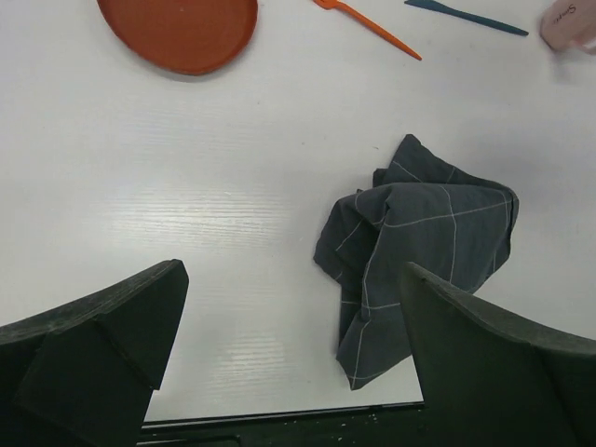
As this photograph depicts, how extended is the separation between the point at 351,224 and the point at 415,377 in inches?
7.66

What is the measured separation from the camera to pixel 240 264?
0.401 m

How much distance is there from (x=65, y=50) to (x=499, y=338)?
0.483 metres

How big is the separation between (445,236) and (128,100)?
0.370 metres

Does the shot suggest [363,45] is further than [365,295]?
Yes

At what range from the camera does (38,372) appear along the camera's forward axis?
0.070 meters

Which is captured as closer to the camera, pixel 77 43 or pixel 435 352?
pixel 435 352

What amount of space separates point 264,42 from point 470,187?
292mm

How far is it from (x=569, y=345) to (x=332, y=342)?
0.361 metres

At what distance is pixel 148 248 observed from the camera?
1.262 ft

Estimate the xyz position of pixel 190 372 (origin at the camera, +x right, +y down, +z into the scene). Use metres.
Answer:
(-0.110, 0.152, 0.377)

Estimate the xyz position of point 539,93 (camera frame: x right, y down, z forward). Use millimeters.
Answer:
(341, -185, 505)

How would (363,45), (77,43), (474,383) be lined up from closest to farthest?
(474,383)
(77,43)
(363,45)

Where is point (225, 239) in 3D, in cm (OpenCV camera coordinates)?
(-7.7, 1.5, 40.1)

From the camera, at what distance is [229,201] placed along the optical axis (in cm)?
40.7

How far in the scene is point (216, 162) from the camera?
16.14 inches

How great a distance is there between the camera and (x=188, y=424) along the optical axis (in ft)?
1.215

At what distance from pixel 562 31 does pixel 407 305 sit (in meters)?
0.554

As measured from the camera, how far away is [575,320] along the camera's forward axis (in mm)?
471

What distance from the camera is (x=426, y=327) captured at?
0.115 m

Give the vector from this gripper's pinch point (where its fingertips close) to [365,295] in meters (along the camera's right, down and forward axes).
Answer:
(0.072, 0.053, 0.211)

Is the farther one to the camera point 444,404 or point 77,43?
point 77,43

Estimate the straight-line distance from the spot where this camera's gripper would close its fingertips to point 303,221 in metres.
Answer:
0.272

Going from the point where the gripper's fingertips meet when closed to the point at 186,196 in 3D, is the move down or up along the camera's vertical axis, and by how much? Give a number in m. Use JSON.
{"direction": "up", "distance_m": 0.048}

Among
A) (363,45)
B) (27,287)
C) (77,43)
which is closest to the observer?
(27,287)

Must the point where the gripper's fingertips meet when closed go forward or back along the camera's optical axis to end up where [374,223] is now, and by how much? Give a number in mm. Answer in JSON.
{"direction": "forward", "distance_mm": 210}

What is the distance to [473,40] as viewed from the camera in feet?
1.629
